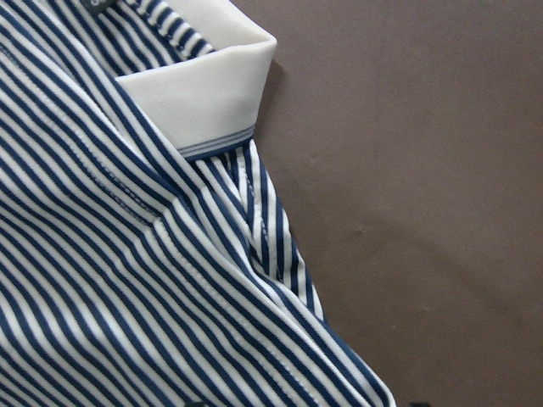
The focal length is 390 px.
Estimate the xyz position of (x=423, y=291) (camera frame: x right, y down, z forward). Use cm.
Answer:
(6.2, 3.7, 16.2)

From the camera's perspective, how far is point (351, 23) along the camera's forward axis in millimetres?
170

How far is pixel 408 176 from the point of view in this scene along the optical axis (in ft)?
0.542

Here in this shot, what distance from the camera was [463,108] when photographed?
6.48 inches

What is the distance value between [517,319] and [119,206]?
6.70 inches

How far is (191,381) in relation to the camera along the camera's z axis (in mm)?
158

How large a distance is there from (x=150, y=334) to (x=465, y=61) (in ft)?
0.572

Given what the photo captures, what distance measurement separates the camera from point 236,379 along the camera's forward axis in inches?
6.22

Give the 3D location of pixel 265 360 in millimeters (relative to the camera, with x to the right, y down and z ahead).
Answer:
(-3, 63, 157)

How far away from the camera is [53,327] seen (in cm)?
16.3

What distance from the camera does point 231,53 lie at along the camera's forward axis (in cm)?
15.7

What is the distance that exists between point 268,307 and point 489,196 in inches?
4.01

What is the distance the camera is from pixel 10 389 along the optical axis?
0.166 metres

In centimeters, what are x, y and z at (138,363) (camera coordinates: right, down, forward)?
(-5.4, 6.5, 15.9)

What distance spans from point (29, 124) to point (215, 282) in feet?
0.343

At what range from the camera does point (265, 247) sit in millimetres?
162

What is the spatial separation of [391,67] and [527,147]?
65 mm

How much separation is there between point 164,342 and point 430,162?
13.3cm
